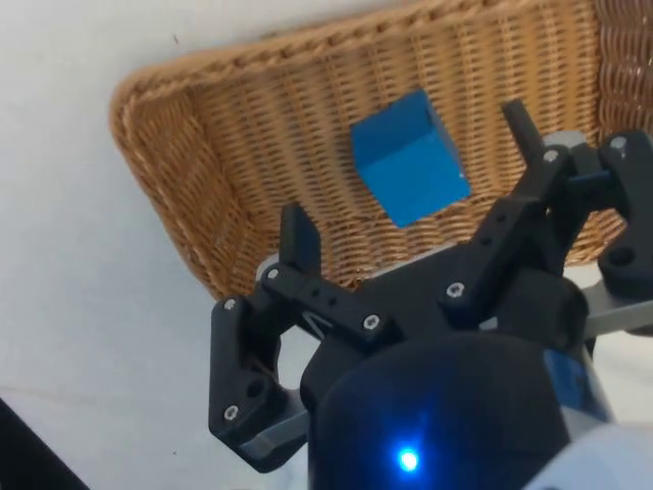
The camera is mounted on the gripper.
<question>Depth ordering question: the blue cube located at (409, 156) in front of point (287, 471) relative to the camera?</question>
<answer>yes</answer>
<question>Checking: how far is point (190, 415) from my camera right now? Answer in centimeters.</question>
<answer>61.7 cm</answer>
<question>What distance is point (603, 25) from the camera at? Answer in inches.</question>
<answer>13.8 in</answer>
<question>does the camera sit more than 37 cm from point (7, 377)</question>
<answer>yes</answer>
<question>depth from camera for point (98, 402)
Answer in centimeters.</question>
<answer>60.0 cm</answer>
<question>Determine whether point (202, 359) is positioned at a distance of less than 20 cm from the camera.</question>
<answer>no</answer>
